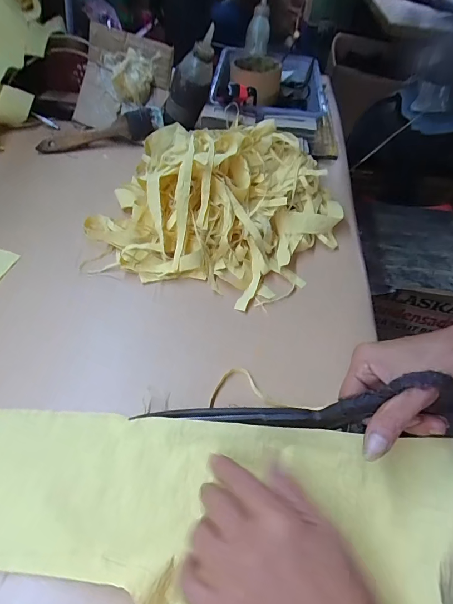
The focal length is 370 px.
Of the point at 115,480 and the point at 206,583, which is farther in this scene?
the point at 115,480

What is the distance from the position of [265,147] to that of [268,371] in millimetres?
263

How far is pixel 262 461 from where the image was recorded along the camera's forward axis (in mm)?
271

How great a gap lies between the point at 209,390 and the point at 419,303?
49.2 centimetres

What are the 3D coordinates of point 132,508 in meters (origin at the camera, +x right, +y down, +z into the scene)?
(-0.064, 0.141, 0.250)

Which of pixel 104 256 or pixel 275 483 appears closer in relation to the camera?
pixel 275 483

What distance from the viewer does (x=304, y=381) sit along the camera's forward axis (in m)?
0.354

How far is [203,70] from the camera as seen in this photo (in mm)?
478

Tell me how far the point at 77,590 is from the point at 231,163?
39.8 cm

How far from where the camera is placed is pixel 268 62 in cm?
61.2

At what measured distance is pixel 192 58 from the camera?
18.80 inches

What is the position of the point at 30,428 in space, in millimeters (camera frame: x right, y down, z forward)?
(-145, 94, 271)

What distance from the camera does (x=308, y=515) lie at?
0.677 ft

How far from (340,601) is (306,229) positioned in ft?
1.089

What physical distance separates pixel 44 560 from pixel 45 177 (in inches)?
16.99

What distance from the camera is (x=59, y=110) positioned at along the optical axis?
0.549 m

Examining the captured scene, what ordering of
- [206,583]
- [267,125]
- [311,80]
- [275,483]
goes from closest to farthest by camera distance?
[206,583]
[275,483]
[267,125]
[311,80]

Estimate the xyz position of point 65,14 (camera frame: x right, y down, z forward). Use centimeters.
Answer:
(-24.8, -44.3, 56.4)

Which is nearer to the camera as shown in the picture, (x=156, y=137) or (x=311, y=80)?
(x=156, y=137)

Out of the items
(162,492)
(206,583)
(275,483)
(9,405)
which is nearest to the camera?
(206,583)

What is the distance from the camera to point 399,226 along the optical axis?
72.3cm

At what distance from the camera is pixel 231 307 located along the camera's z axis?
14.59 inches

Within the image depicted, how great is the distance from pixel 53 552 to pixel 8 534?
0.105 feet
